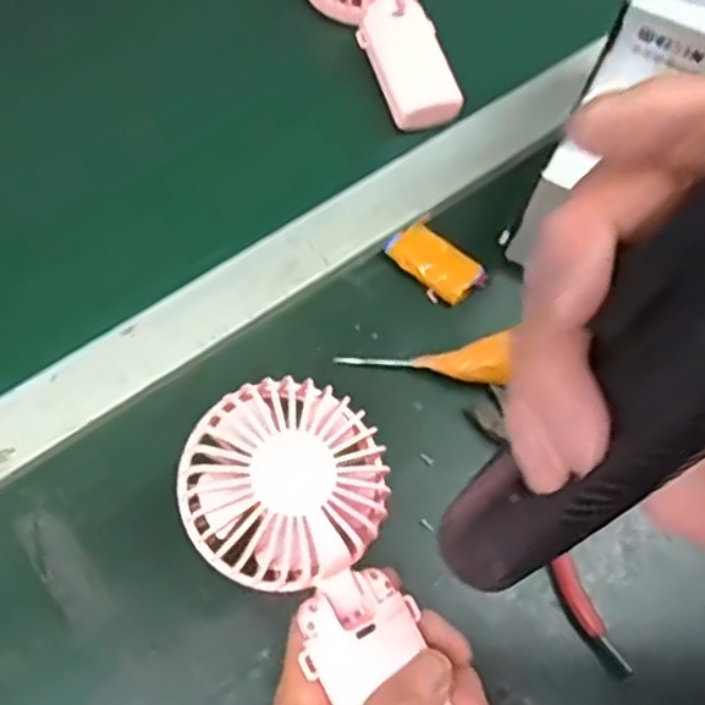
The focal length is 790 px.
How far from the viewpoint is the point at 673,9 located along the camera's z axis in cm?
37.3

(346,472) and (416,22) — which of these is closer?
(346,472)

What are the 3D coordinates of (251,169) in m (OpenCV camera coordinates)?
(-0.104, -0.186, 0.805)

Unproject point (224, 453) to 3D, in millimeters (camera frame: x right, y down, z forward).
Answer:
(-53, 41, 320)

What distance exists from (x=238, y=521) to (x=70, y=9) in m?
0.642

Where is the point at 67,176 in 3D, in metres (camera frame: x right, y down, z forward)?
(-0.291, -0.179, 0.802)

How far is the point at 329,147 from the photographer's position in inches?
30.88

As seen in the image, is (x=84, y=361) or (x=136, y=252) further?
(x=136, y=252)

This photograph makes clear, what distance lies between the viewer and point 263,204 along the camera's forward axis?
2.669 feet

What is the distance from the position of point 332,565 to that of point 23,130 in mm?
641

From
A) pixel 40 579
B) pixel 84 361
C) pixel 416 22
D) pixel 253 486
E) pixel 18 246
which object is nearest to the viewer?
pixel 253 486

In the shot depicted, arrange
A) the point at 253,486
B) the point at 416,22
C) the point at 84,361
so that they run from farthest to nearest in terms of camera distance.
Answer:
the point at 416,22 → the point at 84,361 → the point at 253,486

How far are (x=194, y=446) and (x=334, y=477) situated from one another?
0.193 feet

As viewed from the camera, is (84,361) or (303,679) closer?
(303,679)

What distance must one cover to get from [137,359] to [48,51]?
0.488 m

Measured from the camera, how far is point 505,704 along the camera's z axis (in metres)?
0.369

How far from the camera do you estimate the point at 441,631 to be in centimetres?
32.9

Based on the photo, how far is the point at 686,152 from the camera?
16.5 centimetres

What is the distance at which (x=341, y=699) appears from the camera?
31.4 centimetres

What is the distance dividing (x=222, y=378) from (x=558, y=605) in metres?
0.201

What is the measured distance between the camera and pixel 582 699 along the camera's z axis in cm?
37.1

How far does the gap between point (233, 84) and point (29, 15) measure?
201 mm

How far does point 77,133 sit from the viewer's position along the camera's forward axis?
0.795m
